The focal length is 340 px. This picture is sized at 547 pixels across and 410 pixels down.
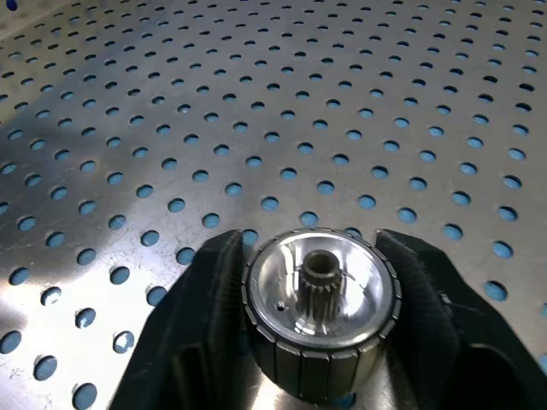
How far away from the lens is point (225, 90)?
0.530ft

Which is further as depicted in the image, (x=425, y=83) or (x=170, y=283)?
(x=425, y=83)

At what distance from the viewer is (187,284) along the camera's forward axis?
7.6 cm

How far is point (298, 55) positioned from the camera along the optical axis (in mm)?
179

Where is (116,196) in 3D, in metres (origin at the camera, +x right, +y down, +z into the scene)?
(-0.058, -0.004, 0.129)

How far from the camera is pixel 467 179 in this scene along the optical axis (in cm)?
12.2

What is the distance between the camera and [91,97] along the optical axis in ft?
0.547

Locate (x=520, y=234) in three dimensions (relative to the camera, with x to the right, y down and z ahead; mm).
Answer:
(82, 9, 108)

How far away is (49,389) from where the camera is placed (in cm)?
8.9

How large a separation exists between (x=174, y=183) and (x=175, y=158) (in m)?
0.014

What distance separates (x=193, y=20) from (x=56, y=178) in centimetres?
13.1

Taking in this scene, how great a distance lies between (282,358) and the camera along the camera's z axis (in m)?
0.075

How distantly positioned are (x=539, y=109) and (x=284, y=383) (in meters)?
0.155

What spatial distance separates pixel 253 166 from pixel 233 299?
0.060 m

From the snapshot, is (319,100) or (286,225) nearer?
(286,225)

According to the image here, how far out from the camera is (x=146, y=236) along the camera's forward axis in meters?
0.118

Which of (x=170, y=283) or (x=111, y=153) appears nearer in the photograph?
(x=170, y=283)

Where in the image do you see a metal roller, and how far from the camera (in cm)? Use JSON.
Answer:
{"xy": [318, 302], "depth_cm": 7.7}
